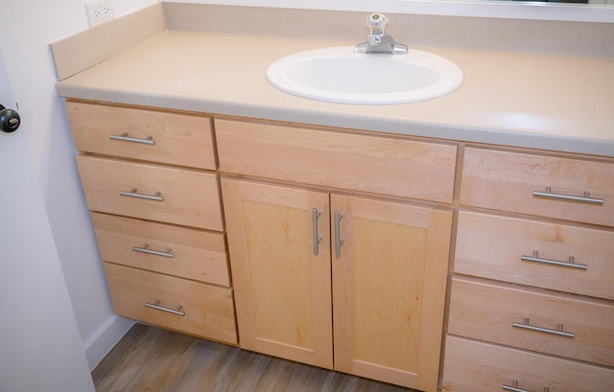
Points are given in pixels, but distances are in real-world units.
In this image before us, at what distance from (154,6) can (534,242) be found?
1.34 metres

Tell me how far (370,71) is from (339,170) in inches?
16.3

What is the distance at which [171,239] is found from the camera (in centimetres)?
172

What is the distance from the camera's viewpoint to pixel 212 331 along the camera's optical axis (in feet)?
6.01

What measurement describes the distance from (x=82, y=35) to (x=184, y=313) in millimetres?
839

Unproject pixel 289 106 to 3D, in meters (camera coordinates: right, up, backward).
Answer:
(-0.04, 0.20, -1.40)

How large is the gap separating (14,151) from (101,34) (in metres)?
0.54

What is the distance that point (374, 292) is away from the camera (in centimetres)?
156

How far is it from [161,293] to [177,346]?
230 mm

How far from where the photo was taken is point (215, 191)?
159cm

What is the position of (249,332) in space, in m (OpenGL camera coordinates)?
(-0.17, -0.40, -1.79)

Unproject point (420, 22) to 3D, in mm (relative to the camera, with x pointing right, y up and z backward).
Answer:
(321, 491, -1740)

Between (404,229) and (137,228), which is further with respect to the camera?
(137,228)

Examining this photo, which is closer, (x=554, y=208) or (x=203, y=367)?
(x=554, y=208)

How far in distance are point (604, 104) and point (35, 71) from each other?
1351 millimetres

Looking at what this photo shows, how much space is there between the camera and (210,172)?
5.17ft

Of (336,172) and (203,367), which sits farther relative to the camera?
(203,367)

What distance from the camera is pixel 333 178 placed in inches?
57.1

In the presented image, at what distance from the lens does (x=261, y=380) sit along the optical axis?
6.00 feet

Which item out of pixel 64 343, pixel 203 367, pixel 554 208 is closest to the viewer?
pixel 554 208

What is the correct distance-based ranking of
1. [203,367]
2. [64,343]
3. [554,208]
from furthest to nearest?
[203,367], [64,343], [554,208]

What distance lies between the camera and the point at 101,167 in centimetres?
168

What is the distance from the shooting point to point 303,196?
1503mm
